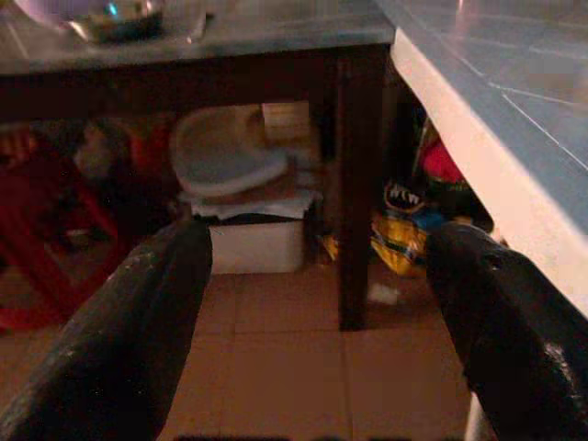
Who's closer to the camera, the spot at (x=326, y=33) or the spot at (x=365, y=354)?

the spot at (x=326, y=33)

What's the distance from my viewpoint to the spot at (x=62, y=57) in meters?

0.480 metres

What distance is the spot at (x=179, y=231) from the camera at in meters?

0.086 metres

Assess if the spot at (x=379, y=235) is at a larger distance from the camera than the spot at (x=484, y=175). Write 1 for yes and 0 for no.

1

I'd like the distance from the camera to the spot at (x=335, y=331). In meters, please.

0.923 metres

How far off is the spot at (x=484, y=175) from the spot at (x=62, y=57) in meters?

0.515 metres

